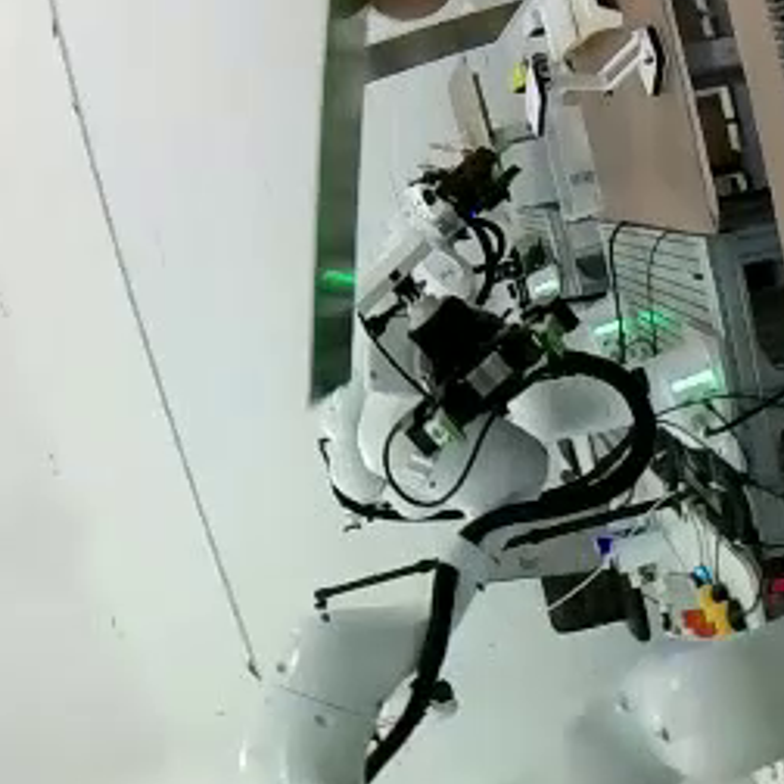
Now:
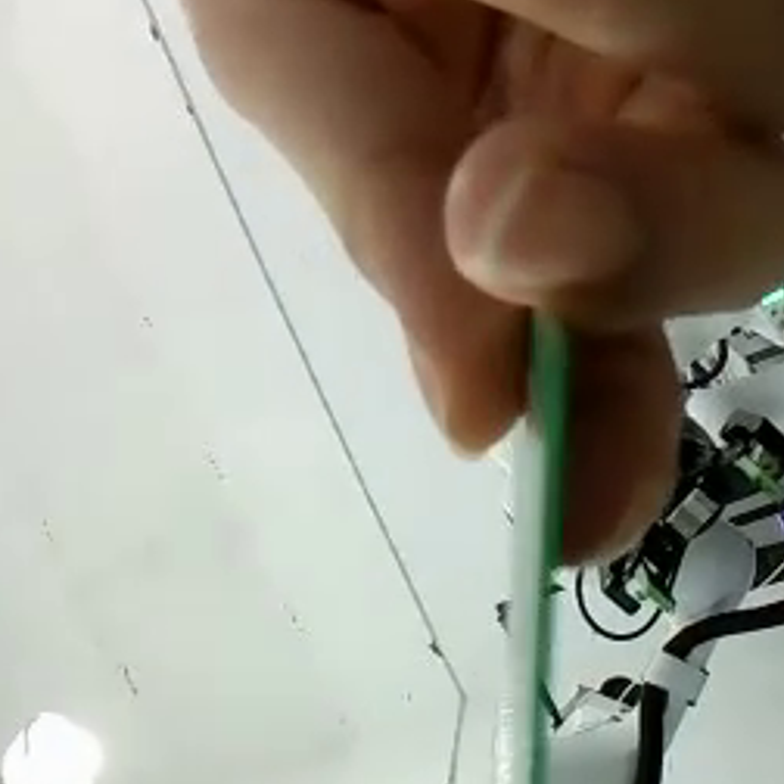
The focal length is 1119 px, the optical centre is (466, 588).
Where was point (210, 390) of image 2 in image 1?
[58, 386]
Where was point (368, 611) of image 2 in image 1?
[189, 623]
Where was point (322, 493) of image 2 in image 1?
[155, 500]
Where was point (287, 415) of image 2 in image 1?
[131, 419]
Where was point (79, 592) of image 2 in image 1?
out of view
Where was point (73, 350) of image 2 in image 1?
out of view
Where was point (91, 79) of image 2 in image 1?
out of view
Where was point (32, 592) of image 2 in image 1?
out of view
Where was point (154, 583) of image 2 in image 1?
out of view
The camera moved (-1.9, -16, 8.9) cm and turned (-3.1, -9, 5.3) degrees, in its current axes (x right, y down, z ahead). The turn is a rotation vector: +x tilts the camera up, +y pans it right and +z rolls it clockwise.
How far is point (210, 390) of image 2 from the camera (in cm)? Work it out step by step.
Same point in image 1: (58, 386)
Lens distortion: too large to triangulate
Estimated depth ≈ 528.3 cm
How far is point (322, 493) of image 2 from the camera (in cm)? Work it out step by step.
Same point in image 1: (155, 500)
Lens distortion: too large to triangulate
Estimated depth ≈ 557.9 cm
